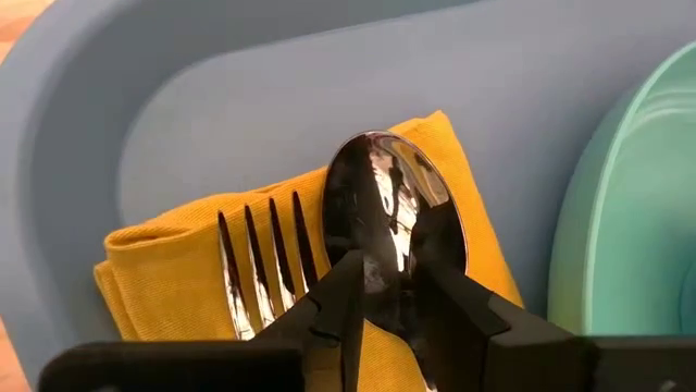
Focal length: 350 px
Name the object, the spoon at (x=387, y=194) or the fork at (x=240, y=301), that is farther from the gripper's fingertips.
fork
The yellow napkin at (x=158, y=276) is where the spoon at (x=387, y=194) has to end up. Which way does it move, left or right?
left
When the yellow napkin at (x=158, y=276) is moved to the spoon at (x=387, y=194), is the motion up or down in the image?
up
